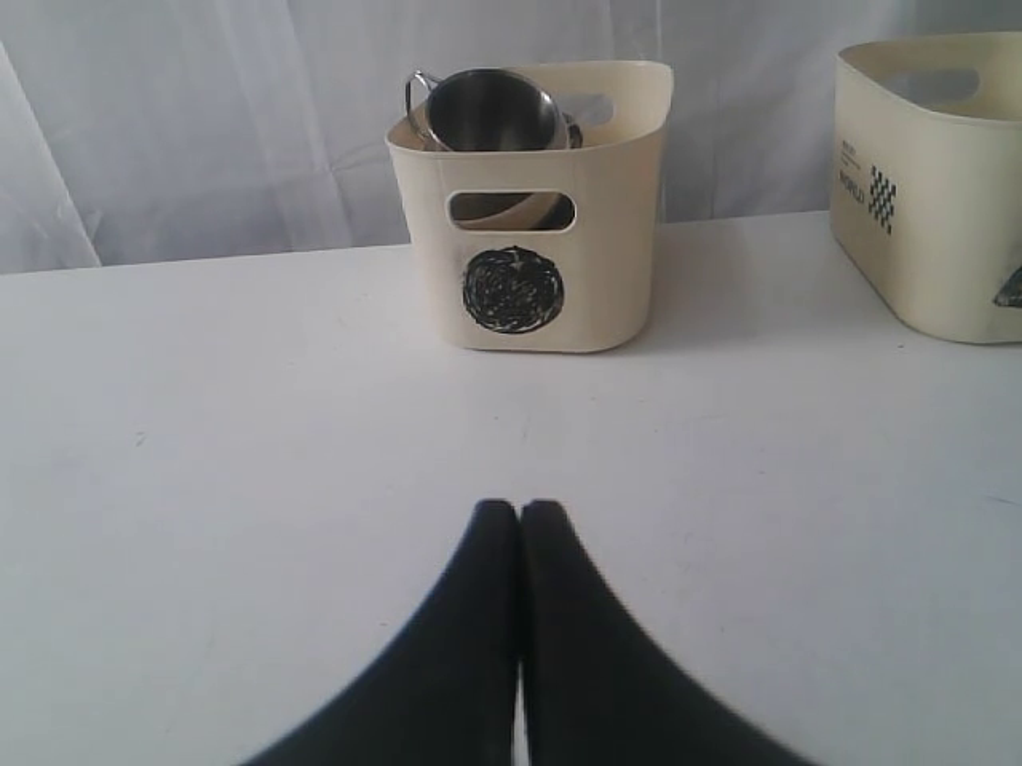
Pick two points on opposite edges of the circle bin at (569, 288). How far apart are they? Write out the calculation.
True size: about 15.6 cm
Opposite edges: (404, 207), (655, 207)
Apparent size = 655 - 404 = 251 px
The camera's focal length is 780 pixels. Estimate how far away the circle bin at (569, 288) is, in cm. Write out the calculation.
Depth = focal length * true size / apparent size = 780 * 15.6 / 251 = 48.5 cm
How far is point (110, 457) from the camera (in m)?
0.47
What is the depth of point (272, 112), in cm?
74.2
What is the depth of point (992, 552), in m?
0.35
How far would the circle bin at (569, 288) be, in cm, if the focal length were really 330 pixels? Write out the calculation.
Depth = focal length * true size / apparent size = 330 * 15.6 / 251 = 20.5 cm
